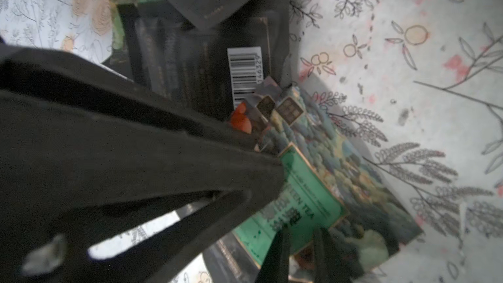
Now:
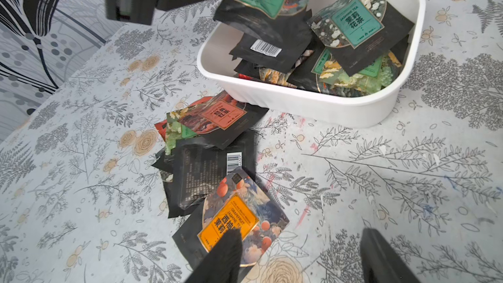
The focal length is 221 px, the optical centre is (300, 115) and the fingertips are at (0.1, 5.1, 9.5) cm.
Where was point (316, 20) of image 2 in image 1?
out of view
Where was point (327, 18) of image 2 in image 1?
out of view
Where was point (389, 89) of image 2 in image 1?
out of view
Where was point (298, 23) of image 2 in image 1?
out of view
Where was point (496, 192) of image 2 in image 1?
out of view
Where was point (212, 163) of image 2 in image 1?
[200, 69]
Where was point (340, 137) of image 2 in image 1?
out of view
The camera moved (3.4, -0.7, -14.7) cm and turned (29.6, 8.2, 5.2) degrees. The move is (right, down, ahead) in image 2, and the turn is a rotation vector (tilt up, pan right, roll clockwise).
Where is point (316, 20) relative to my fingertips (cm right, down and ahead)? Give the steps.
Same point in image 1: out of view, so can't triangulate
Depth ≈ 25.7 cm
Right of the camera ≈ 1.8 cm
Down from the camera ≈ -10.3 cm
From the fingertips = (right, down, depth) - fingertips = (1.8, -10.3, 25.7) - (0.1, 5.1, 9.5) = (1.7, -15.4, 16.2) cm
Between the fingers? no
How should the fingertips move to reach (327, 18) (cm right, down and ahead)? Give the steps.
Same point in image 1: out of view, so can't triangulate
Depth ≈ 25.2 cm
Right of the camera ≈ 3.1 cm
Down from the camera ≈ -10.3 cm
From the fingertips = (right, down, depth) - fingertips = (3.1, -10.3, 25.2) - (0.1, 5.1, 9.5) = (3.0, -15.4, 15.7) cm
Between the fingers? no
